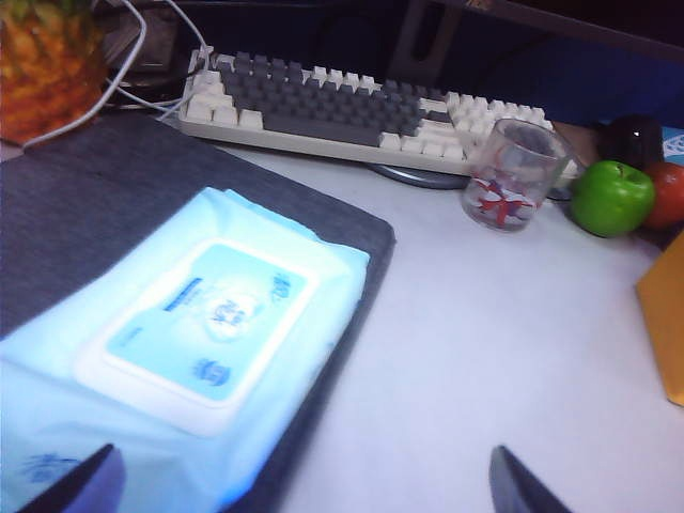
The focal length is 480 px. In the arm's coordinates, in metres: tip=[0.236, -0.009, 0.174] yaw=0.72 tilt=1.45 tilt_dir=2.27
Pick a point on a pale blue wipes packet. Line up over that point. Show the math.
Pale blue wipes packet: at (183, 343)
Where the gripper would land: below the image
Offset right in the image ≈ -0.051 m
Offset up in the image ≈ 0.097 m
Image right, in the arm's axes = (cos(yaw), sin(yaw)) = (cos(0.72), sin(0.72)) = (0.752, 0.659)
Image up, in the arm's axes = (-sin(yaw), cos(yaw)) = (-0.659, 0.752)
Move = offset right × image right + offset up × image up = -0.051 × (0.752, 0.659) + 0.097 × (-0.659, 0.752) = (-0.102, 0.039) m
New position = tip + move = (0.236, -0.009) + (-0.102, 0.039) = (0.134, 0.030) m
Length of the move = √((-0.102)² + 0.039²) = 0.109 m
Already lined up (within 0.02 m)? 0.109 ≥ 0.02, so no
